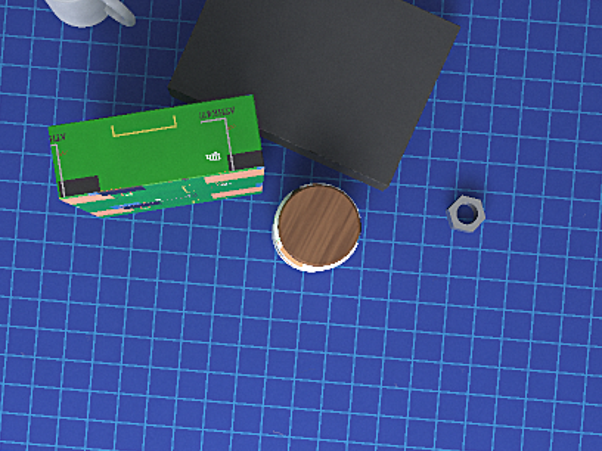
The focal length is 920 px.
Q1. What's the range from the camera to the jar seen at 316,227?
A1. 809 mm, roughly.

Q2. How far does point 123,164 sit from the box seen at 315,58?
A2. I get 257 mm.

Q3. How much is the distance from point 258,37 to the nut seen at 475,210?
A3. 267 mm

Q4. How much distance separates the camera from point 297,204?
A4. About 809 mm from the camera.

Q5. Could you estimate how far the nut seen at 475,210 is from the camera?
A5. Estimated at 915 mm.

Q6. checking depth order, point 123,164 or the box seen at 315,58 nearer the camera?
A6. The closer one is point 123,164.

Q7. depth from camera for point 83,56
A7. Point 83,56 sits about 916 mm away.

